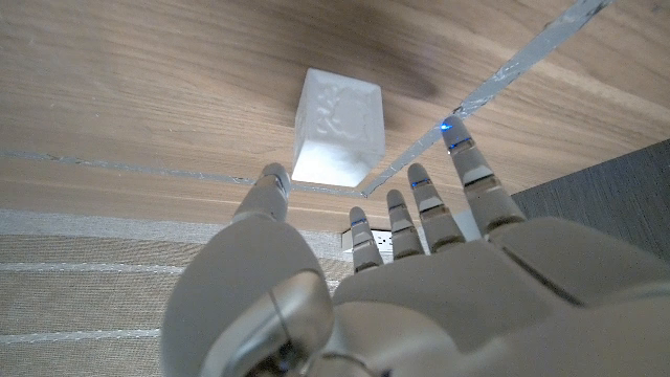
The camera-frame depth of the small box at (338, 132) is 0.139 meters.
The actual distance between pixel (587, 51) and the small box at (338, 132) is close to 0.156 meters.
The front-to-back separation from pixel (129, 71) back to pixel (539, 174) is 0.117 meters.
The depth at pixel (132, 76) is 0.160 meters.
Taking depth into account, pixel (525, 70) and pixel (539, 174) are 0.180 meters apart.
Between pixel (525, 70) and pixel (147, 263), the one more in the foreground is pixel (525, 70).
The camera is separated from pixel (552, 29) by 0.124 meters.
